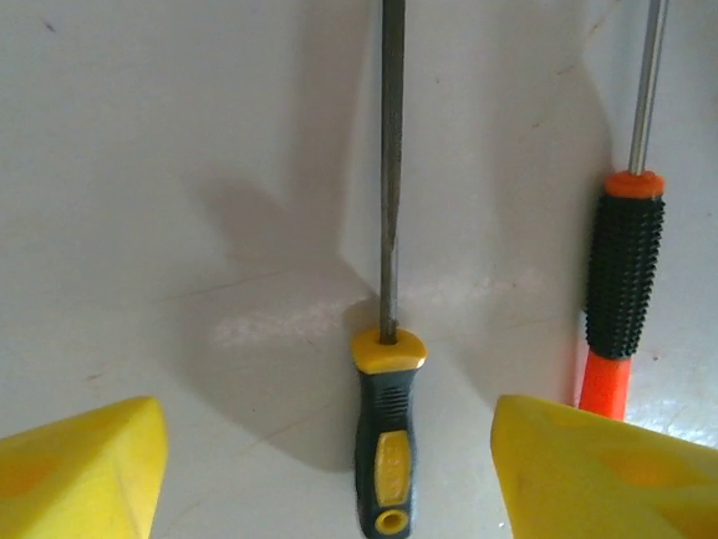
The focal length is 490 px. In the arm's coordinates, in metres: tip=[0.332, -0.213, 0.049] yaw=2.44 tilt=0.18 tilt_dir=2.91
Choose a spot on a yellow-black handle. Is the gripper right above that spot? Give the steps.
Yellow-black handle: pixel (385, 440)
Going straight down, the gripper lands at: (309, 344)
Gap right in the image: about 0.017 m
Gap up in the image: about -0.021 m
Image right, in the arm's axes = (cos(yaw), sin(yaw)) = (cos(2.44), sin(2.44)) = (-0.764, 0.645)
Image up, in the arm's axes = (-sin(yaw), cos(yaw)) = (-0.645, -0.764)
Move = gap right * image right + gap up * image up = 0.017 * (-0.764, 0.645) + (-0.021) * (-0.645, -0.764) = (0.001, 0.027) m
Target = tip + move = (0.332, -0.213) + (0.001, 0.027) = (0.333, -0.186) m
Distance to move = sqrt(0.001^2 + 0.027^2) = 0.027 m
Lined up (within 0.02 m)? 0.027 >= 0.02, so no
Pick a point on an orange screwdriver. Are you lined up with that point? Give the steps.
Orange screwdriver: pixel (621, 278)
Going straight down, the gripper lands at: (309, 344)
Gap right in the image: about 0.071 m
Gap up in the image: about 0.017 m
Image right, in the arm's axes = (cos(yaw), sin(yaw)) = (cos(2.44), sin(2.44)) = (-0.764, 0.645)
Image up, in the arm's axes = (-sin(yaw), cos(yaw)) = (-0.645, -0.764)
Move = gap right * image right + gap up * image up = 0.071 * (-0.764, 0.645) + 0.017 * (-0.645, -0.764) = (-0.065, 0.033) m
Target = tip + move = (0.332, -0.213) + (-0.065, 0.033) = (0.267, -0.180) m
Distance to move = sqrt((-0.065)^2 + 0.033^2) = 0.073 m
Lined up (within 0.02 m)? 0.073 >= 0.02, so no
